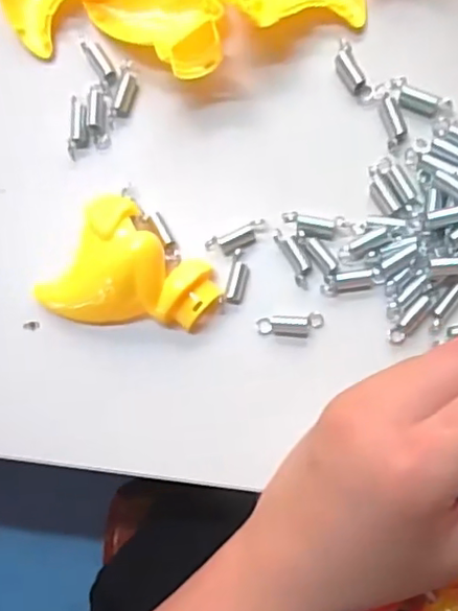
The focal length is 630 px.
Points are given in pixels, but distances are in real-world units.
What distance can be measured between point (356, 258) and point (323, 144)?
5.3cm

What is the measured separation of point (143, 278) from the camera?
0.26 metres

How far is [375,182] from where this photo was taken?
0.28 metres

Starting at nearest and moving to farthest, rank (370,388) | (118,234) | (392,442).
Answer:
(392,442), (370,388), (118,234)

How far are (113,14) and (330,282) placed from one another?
152 mm

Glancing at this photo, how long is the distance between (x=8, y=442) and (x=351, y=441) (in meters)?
0.16

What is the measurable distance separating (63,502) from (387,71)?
120.5 centimetres

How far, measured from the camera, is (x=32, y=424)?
0.28 metres

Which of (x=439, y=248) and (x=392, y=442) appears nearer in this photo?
(x=392, y=442)

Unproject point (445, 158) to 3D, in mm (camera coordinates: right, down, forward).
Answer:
(89, -59, 275)

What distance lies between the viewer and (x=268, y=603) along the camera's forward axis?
227 mm

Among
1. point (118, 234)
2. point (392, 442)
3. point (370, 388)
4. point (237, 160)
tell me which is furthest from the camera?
point (237, 160)

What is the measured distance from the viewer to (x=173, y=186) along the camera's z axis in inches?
11.39

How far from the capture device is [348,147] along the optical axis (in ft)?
0.94

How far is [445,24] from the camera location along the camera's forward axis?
0.29 meters

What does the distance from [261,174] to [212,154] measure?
2.4 centimetres

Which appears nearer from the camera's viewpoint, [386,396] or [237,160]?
[386,396]

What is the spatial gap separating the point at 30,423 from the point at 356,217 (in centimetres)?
16.9

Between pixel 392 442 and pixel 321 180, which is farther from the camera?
pixel 321 180

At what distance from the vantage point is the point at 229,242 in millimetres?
279

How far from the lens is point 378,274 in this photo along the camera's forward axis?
27.0 cm

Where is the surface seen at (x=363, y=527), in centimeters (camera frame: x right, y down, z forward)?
(4.5, 7.4, 20.1)

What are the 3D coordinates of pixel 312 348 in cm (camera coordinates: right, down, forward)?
(3.6, 2.0, 27.4)
